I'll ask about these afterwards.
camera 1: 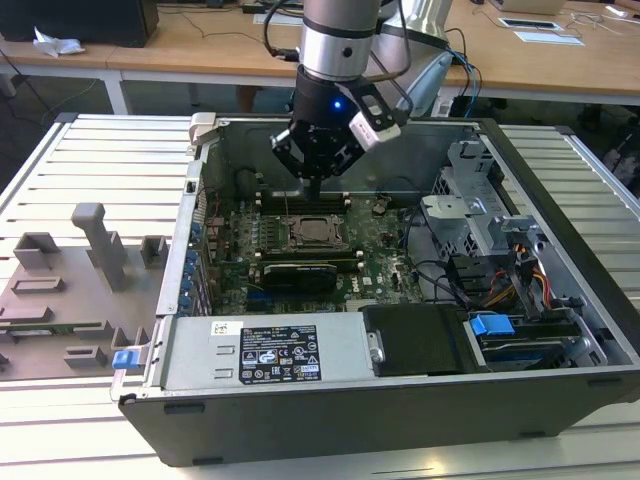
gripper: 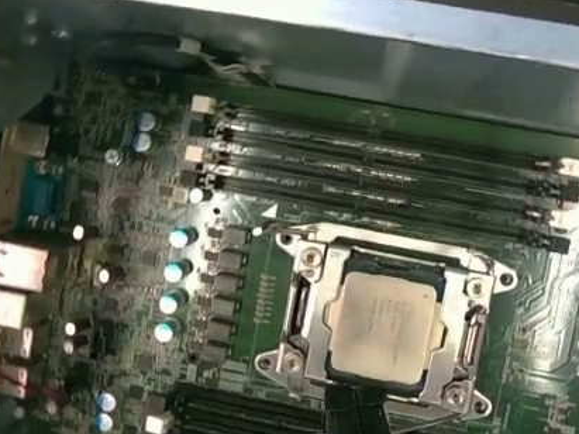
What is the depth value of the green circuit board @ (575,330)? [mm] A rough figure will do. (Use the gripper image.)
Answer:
Around 229 mm.
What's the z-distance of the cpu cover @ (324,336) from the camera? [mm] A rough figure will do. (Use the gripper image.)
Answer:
I'd estimate 236 mm.
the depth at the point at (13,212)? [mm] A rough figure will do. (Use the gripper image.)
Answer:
The depth is 240 mm.
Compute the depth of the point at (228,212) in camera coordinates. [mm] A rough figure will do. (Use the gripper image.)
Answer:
Approximately 244 mm.
